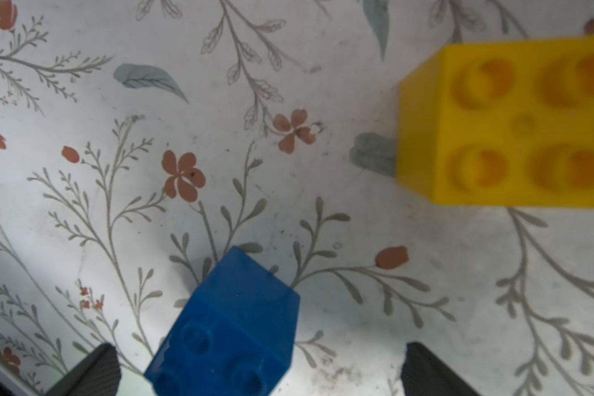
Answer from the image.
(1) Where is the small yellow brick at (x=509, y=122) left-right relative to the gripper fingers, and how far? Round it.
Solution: Right by 5 cm
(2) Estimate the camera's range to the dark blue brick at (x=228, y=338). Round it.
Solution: 8 cm
